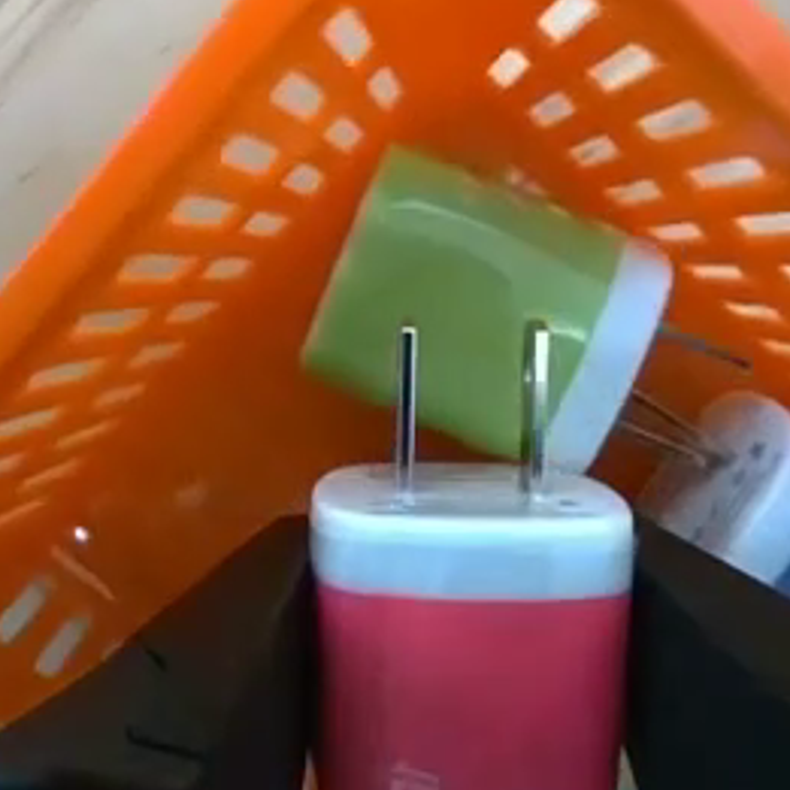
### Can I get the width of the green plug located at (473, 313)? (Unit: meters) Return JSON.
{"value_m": 0.03}

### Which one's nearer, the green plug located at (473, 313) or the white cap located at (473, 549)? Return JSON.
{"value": "white cap"}

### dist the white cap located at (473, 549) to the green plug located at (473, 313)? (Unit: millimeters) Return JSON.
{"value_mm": 35}

